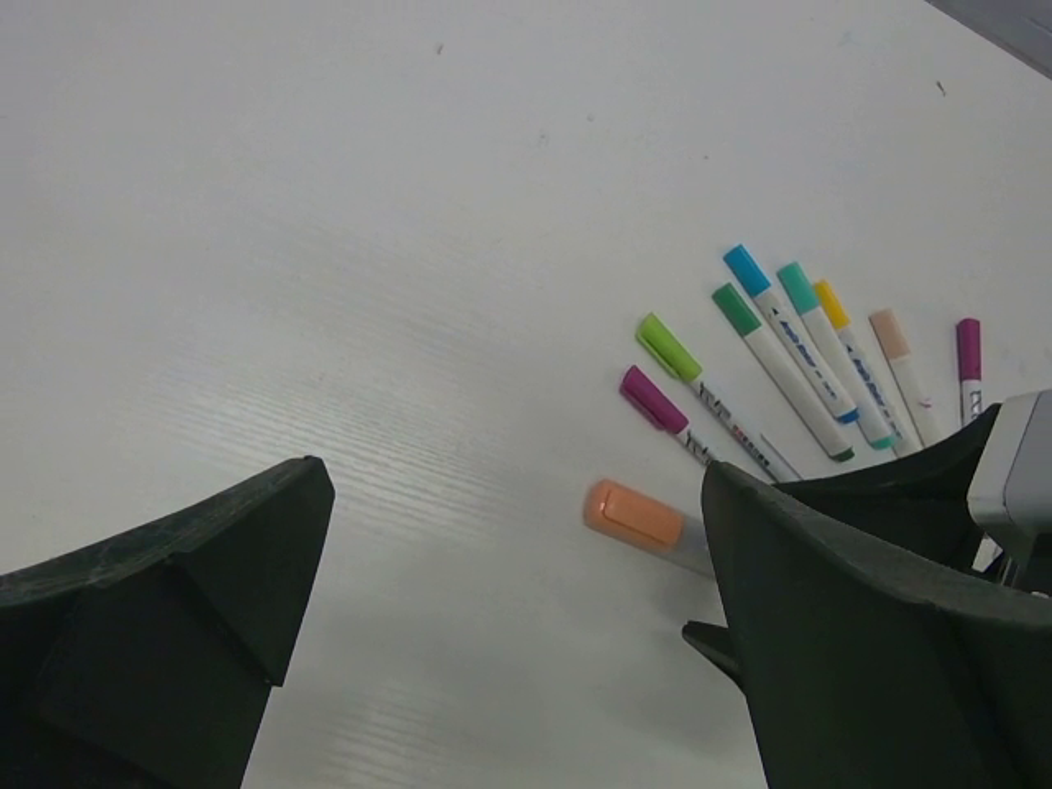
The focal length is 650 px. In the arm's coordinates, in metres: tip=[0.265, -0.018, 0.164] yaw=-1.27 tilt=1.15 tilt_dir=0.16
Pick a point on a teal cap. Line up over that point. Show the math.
Teal cap: at (794, 280)
Where the gripper would land: (423, 511)
Gap right in the image ≈ 0.210 m
Gap up in the image ≈ 0.140 m
Image right, in the arm's axes = (cos(yaw), sin(yaw)) = (cos(-1.27), sin(-1.27)) = (0.296, -0.955)
Image up, in the arm's axes = (-sin(yaw), cos(yaw)) = (0.955, 0.296)
Move = gap right × image right + gap up × image up = 0.210 × (0.296, -0.955) + 0.140 × (0.955, 0.296) = (0.196, -0.159) m
Target = tip + move = (0.265, -0.018) + (0.196, -0.159) = (0.461, -0.177) m
Length of the move = √(0.196² + (-0.159)²) = 0.252 m
Lined up before moving (within 0.02 m)? 0.252 ≥ 0.02, so no
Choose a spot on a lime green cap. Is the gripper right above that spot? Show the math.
Lime green cap: at (655, 337)
Where the gripper would land: (423, 511)
Gap right in the image ≈ 0.116 m
Gap up in the image ≈ 0.093 m
Image right, in the arm's axes = (cos(yaw), sin(yaw)) = (cos(-1.27), sin(-1.27)) = (0.296, -0.955)
Image up, in the arm's axes = (-sin(yaw), cos(yaw)) = (0.955, 0.296)
Move = gap right × image right + gap up × image up = 0.116 × (0.296, -0.955) + 0.093 × (0.955, 0.296) = (0.123, -0.083) m
Target = tip + move = (0.265, -0.018) + (0.123, -0.083) = (0.388, -0.101) m
Length of the move = √(0.123² + (-0.083)²) = 0.148 m
Lined up (within 0.02 m)? 0.148 ≥ 0.02, so no
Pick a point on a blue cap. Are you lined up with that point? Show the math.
Blue cap: at (753, 280)
Where the gripper would land: (423, 511)
Gap right in the image ≈ 0.181 m
Gap up in the image ≈ 0.135 m
Image right, in the arm's axes = (cos(yaw), sin(yaw)) = (cos(-1.27), sin(-1.27)) = (0.296, -0.955)
Image up, in the arm's axes = (-sin(yaw), cos(yaw)) = (0.955, 0.296)
Move = gap right × image right + gap up × image up = 0.181 × (0.296, -0.955) + 0.135 × (0.955, 0.296) = (0.183, -0.133) m
Target = tip + move = (0.265, -0.018) + (0.183, -0.133) = (0.448, -0.151) m
Length of the move = √(0.183² + (-0.133)²) = 0.226 m
Lined up (within 0.02 m)? 0.226 ≥ 0.02, so no
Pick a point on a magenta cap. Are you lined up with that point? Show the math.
Magenta cap: at (970, 349)
Where the gripper would land: (423, 511)
Gap right in the image ≈ 0.344 m
Gap up in the image ≈ 0.111 m
Image right, in the arm's axes = (cos(yaw), sin(yaw)) = (cos(-1.27), sin(-1.27)) = (0.296, -0.955)
Image up, in the arm's axes = (-sin(yaw), cos(yaw)) = (0.955, 0.296)
Move = gap right × image right + gap up × image up = 0.344 × (0.296, -0.955) + 0.111 × (0.955, 0.296) = (0.208, -0.296) m
Target = tip + move = (0.265, -0.018) + (0.208, -0.296) = (0.473, -0.314) m
Length of the move = √(0.208² + (-0.296)²) = 0.362 m
Lined up (within 0.02 m)? 0.362 ≥ 0.02, so no
